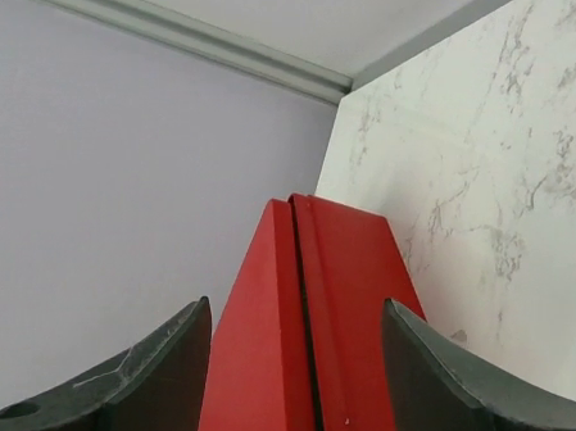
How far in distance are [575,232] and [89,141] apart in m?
0.463

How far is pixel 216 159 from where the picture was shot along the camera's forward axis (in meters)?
0.548

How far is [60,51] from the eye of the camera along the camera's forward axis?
50.7 centimetres

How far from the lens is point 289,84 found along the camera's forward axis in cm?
55.0

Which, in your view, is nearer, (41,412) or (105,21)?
(41,412)

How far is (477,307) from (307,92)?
389mm

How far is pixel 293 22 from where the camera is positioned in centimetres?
44.9

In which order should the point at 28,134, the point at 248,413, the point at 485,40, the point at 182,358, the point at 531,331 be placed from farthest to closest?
the point at 28,134
the point at 485,40
the point at 248,413
the point at 531,331
the point at 182,358

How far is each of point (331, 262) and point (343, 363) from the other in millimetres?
69

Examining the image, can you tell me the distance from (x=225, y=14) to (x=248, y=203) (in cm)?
19.2

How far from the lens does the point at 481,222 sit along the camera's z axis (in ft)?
0.762

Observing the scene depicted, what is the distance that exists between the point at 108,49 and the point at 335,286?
0.395m

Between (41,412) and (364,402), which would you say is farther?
(364,402)

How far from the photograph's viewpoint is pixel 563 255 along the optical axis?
0.586 ft

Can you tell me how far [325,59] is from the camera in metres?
0.519

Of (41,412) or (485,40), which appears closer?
(41,412)

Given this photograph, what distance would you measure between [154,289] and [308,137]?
238 mm

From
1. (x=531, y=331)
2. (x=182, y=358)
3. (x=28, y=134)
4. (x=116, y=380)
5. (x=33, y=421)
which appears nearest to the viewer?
(x=33, y=421)

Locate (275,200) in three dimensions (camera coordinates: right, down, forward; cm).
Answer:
(-0.7, -0.8, 30.3)

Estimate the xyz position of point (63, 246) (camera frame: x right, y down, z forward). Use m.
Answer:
(-0.229, 0.033, 0.514)

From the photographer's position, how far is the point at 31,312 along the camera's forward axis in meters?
0.508

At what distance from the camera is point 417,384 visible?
4.08 inches

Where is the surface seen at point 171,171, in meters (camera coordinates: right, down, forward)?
(-0.123, -0.046, 0.537)
